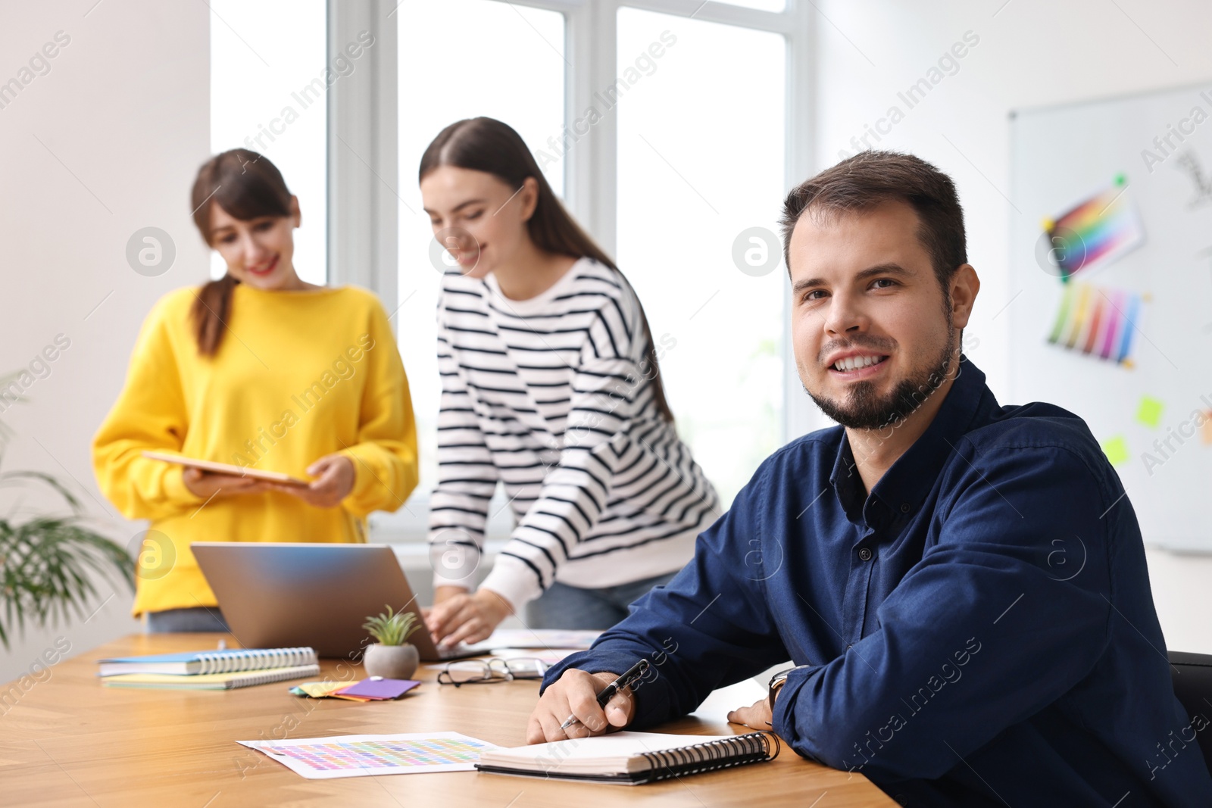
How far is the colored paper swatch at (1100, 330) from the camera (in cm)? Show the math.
Edge pixels: (1058, 310), (1135, 331)
Real span ≈ 14.2 cm
Apparent span = √((1135 - 1058)² + (331 - 310)²) = 80 px
Focal length ≈ 3330 px
Depth = focal length · real span / apparent span = 3330 · 14.2 / 80 = 591.1 cm
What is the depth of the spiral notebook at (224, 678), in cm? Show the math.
Edge pixels: (105, 685), (317, 674)
Real span ≈ 26.7 cm
Apparent span = √((317 - 105)² + (685 - 674)²) = 212 px
Depth = focal length · real span / apparent span = 3330 · 26.7 / 212 = 419.4 cm
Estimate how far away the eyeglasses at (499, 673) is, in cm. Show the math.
Edge pixels: (437, 676), (548, 664)
Real span ≈ 14.2 cm
Apparent span = √((548 - 437)² + (676 - 664)²) = 112 px
Depth = focal length · real span / apparent span = 3330 · 14.2 / 112 = 422.2 cm
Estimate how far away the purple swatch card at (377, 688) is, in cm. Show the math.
Edge pixels: (335, 693), (420, 682)
Real span ≈ 10.5 cm
Apparent span = √((420 - 335)² + (693 - 682)²) = 86 px
Depth = focal length · real span / apparent span = 3330 · 10.5 / 86 = 406.6 cm
